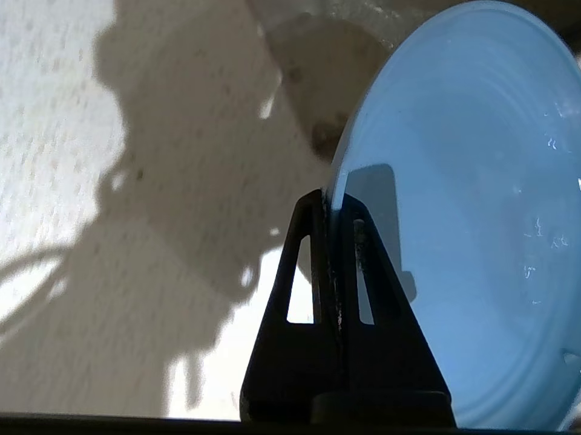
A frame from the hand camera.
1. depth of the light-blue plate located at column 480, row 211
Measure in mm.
165
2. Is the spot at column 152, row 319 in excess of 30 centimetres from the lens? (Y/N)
N
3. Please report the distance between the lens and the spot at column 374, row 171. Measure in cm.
13.6
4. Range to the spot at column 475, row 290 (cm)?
16.7
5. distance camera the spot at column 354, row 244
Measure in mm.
106
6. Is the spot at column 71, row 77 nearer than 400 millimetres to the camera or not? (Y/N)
Y
